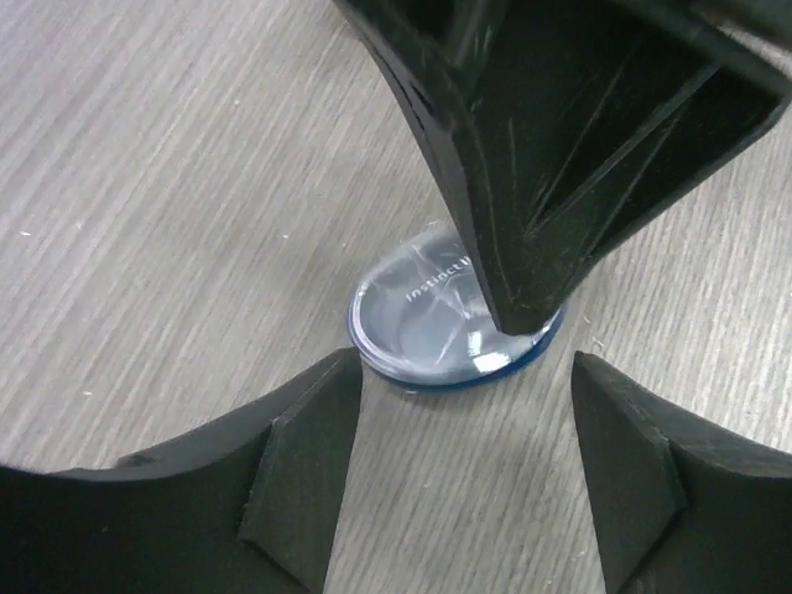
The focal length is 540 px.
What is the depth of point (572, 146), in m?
0.10
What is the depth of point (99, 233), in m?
0.23
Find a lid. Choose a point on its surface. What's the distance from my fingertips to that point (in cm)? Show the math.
Where the fingertips would meet: pixel (463, 364), depth: about 14.9 cm
Lid: pixel (430, 340), depth: about 18.6 cm
Ahead = object depth - fingertip depth = 18.6 - 14.9 = 3.7 cm
Right of the fingertips: about -1.2 cm
Down from the fingertips: about -0.3 cm
Distance = sqrt(ahead^2 + right^2 + down^2) = sqrt(3.7^2 + (-1.2)^2 + (-0.3)^2) = 3.9 cm
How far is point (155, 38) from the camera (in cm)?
26.7
